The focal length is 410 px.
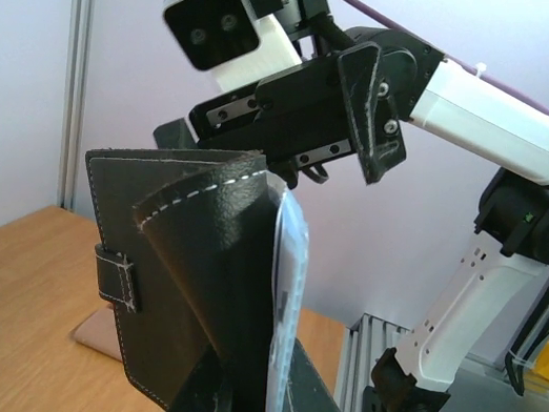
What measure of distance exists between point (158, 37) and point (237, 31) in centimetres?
64.8

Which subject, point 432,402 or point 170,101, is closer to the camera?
point 432,402

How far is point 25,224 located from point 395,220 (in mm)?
742

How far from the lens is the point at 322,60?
22.3 centimetres

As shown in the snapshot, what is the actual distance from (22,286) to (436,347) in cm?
62.8

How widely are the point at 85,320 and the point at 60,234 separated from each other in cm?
26.3

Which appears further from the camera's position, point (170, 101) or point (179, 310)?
point (170, 101)

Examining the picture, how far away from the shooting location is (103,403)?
51.1cm

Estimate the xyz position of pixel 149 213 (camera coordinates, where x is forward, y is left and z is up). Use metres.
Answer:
(0.077, 0.024, -0.002)

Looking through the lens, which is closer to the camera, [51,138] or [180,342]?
[180,342]

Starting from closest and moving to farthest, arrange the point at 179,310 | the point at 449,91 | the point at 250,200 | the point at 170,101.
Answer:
the point at 250,200, the point at 179,310, the point at 449,91, the point at 170,101

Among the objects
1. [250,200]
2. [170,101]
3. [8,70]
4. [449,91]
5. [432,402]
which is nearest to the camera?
[250,200]

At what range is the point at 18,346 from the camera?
21.58 inches

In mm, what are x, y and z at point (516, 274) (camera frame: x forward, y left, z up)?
(436, -250, -71)

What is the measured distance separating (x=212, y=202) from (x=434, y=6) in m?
0.716

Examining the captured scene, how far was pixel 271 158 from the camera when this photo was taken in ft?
0.842

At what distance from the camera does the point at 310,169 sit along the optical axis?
270mm

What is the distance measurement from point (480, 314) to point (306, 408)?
46.3cm

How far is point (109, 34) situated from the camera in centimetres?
80.0

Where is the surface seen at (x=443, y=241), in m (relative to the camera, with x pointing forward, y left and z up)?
(0.790, -0.317, -0.067)

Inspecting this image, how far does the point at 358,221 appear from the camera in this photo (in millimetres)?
809

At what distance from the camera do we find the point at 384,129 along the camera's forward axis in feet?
0.726

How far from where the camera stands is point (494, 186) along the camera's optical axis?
1.481 ft
